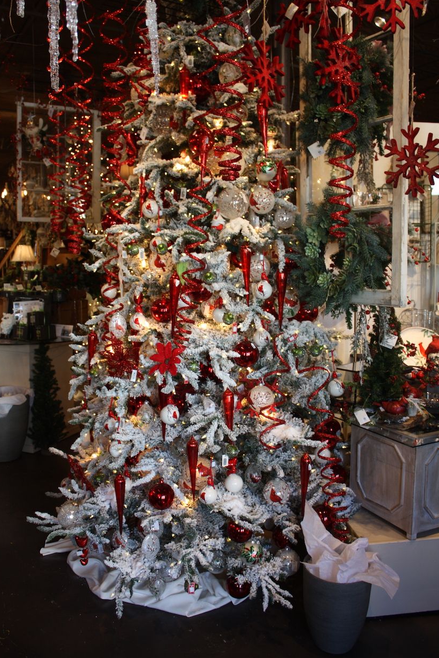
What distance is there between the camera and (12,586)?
113 inches

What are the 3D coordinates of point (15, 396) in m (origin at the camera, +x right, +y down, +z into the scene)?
(-1.68, 0.56, 4.53)

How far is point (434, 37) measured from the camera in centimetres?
600

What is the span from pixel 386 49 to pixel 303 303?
131 cm

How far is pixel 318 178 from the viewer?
311cm

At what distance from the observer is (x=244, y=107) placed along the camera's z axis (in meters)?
2.91

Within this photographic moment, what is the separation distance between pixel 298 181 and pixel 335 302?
0.84 meters

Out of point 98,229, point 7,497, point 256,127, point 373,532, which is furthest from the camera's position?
point 98,229

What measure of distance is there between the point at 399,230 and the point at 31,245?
7.10m

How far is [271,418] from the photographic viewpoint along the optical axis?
2683 mm

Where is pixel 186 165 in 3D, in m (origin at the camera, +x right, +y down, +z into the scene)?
(-0.17, -0.87, 2.90)

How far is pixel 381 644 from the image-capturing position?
94.8 inches

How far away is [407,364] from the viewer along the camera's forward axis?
146 inches

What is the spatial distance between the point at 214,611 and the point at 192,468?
27.9 inches

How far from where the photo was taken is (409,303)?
3.03 metres

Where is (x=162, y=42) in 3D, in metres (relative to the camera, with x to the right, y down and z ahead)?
(-0.31, -1.53, 2.93)

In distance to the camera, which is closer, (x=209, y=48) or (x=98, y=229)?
(x=209, y=48)

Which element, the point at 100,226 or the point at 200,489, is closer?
the point at 200,489

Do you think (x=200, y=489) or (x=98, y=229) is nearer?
(x=200, y=489)

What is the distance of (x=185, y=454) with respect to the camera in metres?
2.89

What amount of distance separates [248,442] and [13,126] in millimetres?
9642

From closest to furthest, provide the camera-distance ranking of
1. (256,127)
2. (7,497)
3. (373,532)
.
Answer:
(373,532), (256,127), (7,497)

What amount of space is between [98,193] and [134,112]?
2339 mm
